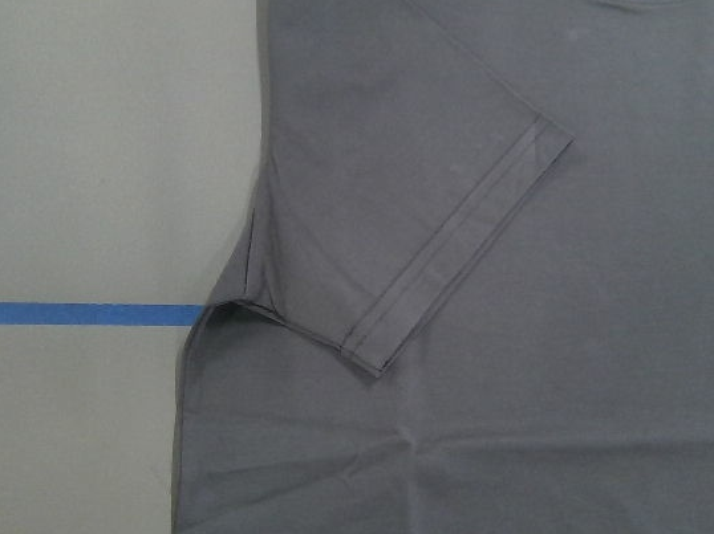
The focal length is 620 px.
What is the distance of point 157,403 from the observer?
28.5 cm

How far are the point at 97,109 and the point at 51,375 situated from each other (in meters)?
0.133

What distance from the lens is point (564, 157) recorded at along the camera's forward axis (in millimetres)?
341

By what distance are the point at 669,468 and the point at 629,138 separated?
18.1 centimetres

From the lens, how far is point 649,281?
32.9cm

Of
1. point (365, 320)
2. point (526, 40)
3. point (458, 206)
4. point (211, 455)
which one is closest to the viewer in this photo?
point (211, 455)

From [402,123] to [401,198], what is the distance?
42 mm

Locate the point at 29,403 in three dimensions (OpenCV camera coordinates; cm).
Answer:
(-14.7, 6.1, 27.9)

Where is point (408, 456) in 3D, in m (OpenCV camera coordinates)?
(0.024, 0.091, 0.292)

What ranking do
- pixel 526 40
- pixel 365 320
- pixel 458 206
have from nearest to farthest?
pixel 365 320, pixel 458 206, pixel 526 40

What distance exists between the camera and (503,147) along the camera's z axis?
33.8 cm

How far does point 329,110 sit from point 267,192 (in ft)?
0.187

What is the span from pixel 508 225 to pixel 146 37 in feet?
0.701

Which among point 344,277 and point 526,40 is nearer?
point 344,277

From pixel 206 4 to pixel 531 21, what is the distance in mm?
183

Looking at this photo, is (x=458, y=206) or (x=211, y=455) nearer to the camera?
(x=211, y=455)

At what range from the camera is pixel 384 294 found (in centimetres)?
30.9

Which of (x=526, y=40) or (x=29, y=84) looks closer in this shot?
(x=29, y=84)

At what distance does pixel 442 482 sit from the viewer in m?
0.291

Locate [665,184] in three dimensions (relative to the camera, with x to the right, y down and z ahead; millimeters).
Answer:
(174, -46, 345)

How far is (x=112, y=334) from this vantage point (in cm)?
29.0

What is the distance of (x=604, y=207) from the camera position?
0.337m

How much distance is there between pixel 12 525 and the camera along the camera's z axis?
0.875 feet
